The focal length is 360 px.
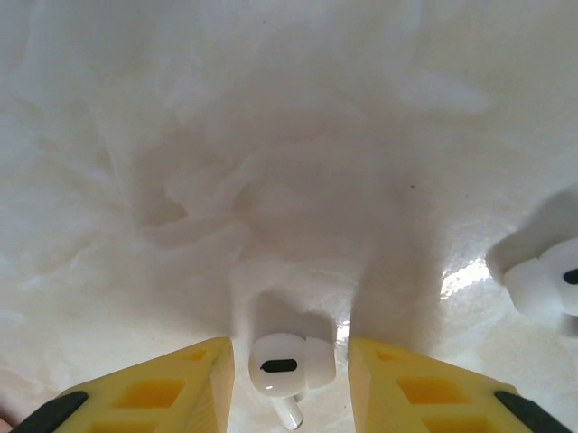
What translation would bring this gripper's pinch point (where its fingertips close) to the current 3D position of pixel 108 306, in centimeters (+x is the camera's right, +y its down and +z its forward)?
(-5.3, -1.1, 0.8)

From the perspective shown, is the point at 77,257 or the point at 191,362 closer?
the point at 191,362

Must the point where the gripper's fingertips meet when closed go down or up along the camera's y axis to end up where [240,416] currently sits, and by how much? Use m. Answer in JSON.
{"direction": "down", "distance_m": 0.026}

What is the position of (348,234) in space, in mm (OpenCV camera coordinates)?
(14, 3, 83)

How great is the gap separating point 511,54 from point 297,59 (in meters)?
0.040

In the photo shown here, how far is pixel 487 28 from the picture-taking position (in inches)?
2.53

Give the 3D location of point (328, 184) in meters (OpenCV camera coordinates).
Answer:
(0.009, -0.008, 0.079)

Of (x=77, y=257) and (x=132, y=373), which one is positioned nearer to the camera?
(x=132, y=373)

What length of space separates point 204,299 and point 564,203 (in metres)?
0.087

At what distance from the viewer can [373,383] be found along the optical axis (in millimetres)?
69

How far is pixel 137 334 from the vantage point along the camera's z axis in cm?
10.4

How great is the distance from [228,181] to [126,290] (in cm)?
4.5

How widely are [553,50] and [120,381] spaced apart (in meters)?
0.102

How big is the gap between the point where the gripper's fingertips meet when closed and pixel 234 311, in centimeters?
1.9

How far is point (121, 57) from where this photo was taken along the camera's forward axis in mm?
75

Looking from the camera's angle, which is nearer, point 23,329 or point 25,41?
point 25,41

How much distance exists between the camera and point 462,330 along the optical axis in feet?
0.290

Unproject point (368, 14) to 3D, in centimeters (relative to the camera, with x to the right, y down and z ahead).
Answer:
(1.5, -3.9, 6.6)

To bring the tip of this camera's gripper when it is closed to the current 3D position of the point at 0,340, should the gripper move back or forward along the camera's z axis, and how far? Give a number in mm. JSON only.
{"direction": "forward", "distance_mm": 20}

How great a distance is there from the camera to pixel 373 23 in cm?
6.6

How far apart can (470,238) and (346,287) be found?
0.101 feet

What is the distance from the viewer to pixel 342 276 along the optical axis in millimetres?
87

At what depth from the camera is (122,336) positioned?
0.345 feet

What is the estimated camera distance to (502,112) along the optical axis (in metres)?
0.069

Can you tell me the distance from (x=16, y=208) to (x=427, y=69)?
0.105 metres
